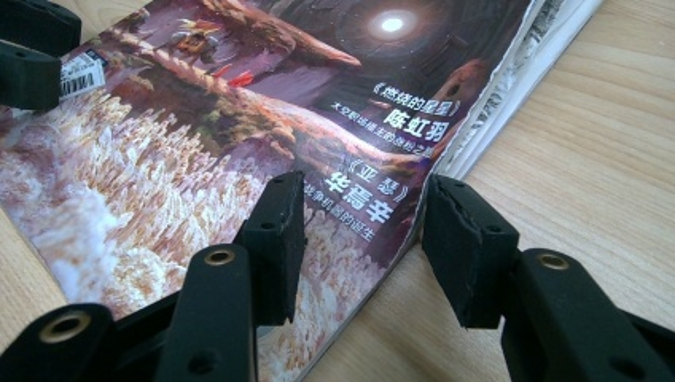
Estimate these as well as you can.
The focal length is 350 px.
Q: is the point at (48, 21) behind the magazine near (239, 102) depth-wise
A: Yes.
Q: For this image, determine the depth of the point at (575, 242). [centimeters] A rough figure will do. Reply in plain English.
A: Roughly 11 cm.
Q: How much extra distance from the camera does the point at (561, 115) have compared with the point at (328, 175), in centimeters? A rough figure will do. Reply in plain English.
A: By about 3 cm.
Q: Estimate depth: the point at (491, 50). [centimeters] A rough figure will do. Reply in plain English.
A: Around 12 cm.
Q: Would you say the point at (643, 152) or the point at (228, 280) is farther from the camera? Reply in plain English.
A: The point at (643, 152) is further away.
